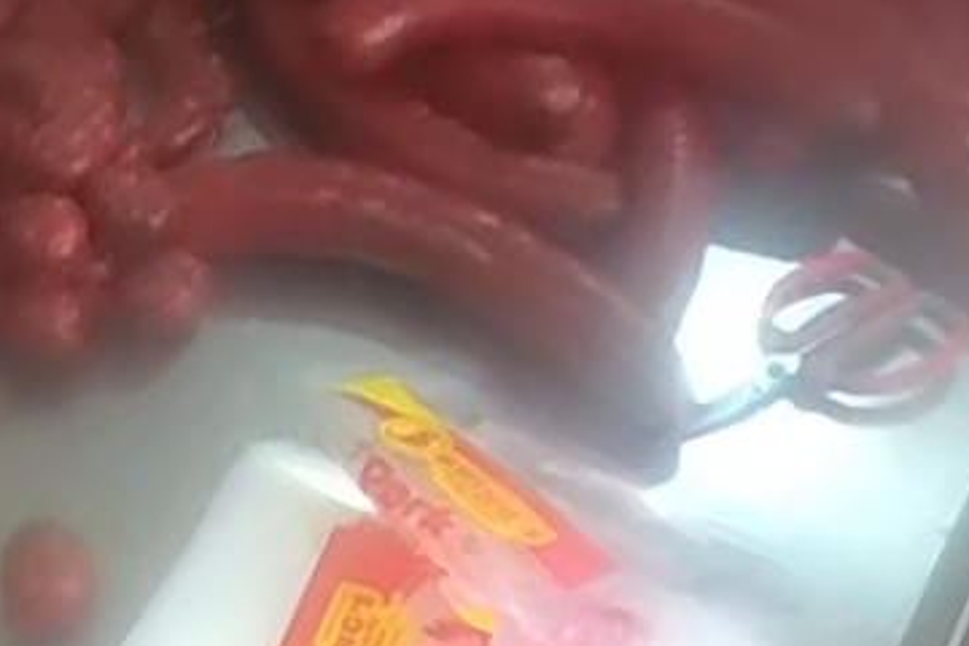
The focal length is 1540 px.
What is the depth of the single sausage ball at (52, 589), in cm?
52.2
